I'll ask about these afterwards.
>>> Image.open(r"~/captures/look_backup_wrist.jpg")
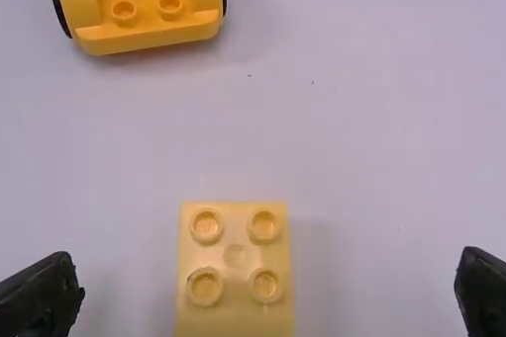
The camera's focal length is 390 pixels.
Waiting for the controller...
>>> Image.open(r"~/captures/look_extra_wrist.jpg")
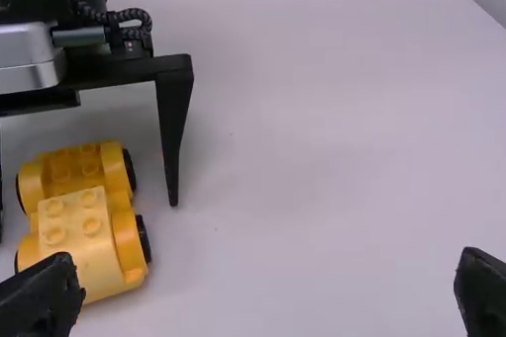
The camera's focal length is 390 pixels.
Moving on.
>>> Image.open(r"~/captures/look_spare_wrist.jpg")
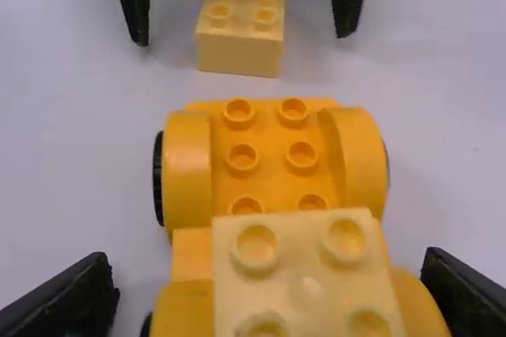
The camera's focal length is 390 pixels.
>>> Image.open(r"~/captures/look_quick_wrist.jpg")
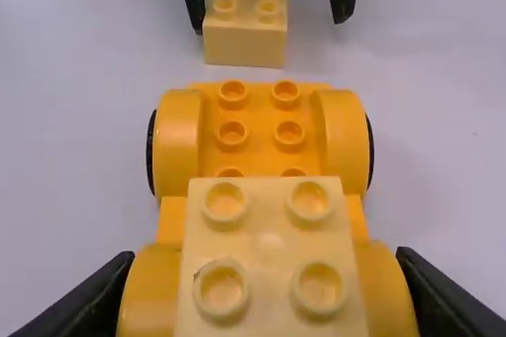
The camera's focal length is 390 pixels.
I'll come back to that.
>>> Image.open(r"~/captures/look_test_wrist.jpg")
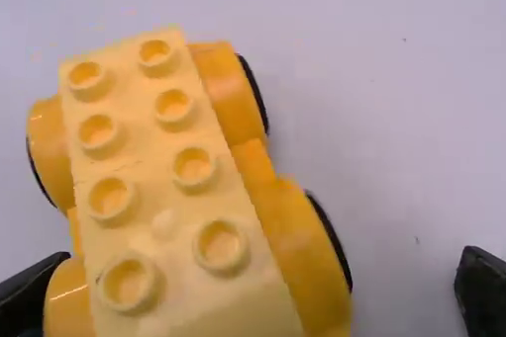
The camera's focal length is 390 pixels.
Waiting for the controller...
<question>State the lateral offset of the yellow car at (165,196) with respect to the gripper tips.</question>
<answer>Probably 0.7 in left.</answer>
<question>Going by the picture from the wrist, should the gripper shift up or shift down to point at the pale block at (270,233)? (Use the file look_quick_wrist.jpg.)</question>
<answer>Move the hand up.</answer>
